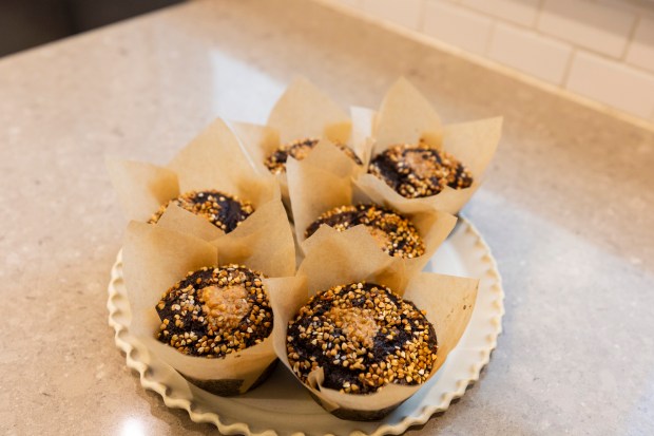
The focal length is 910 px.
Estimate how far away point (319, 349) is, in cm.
41.9
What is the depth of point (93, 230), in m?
0.535
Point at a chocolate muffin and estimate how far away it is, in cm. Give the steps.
Location: (361, 339)
Edge pixels: (287, 333), (436, 346)
Size in pixels = sqrt((436 - 287)^2 + (346 - 333)^2) = 150 px
Actual size ≈ 6.9 cm
Distance = focal length * actual size / size in pixels = 910 * 6.9 / 150 = 41.9 cm
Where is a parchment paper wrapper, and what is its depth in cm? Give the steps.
Location: (349, 269)
Edge pixels: (273, 309), (467, 322)
Size in pixels = sqrt((467 - 273)^2 + (322 - 309)^2) = 194 px
Actual size ≈ 9.4 cm
Distance = focal length * actual size / size in pixels = 910 * 9.4 / 194 = 44.1 cm
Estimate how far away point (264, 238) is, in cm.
45.5
